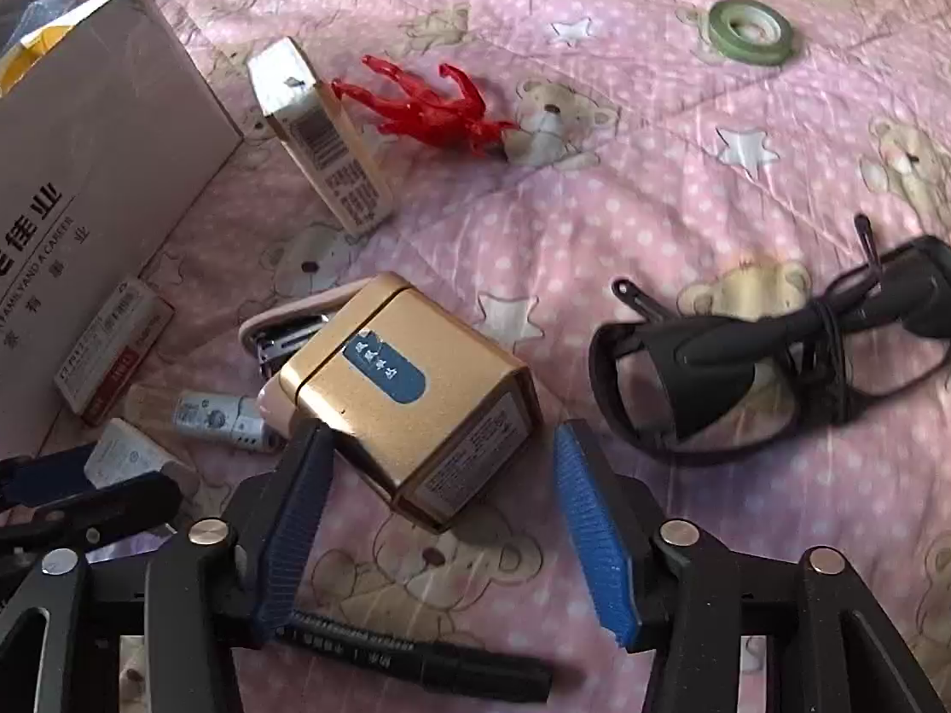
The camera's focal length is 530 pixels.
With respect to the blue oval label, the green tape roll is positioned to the right in the frame.
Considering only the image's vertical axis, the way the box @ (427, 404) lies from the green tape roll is down.
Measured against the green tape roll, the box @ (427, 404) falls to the left in the image.
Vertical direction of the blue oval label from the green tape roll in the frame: down
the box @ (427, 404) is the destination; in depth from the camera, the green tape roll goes closer
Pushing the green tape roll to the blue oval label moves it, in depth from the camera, closer
